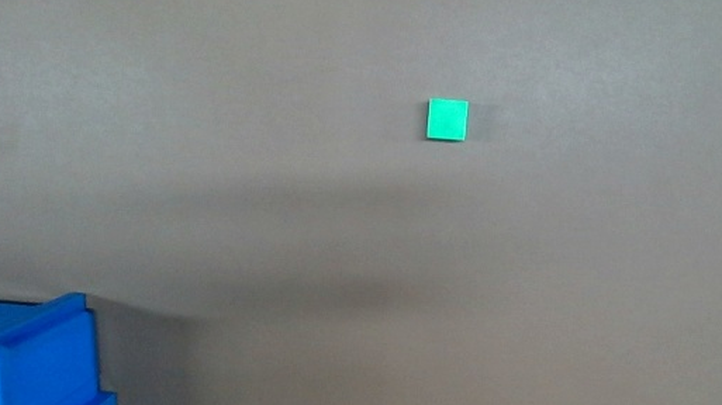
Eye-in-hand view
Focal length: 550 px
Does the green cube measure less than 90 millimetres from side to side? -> yes
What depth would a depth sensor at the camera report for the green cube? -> 494 millimetres
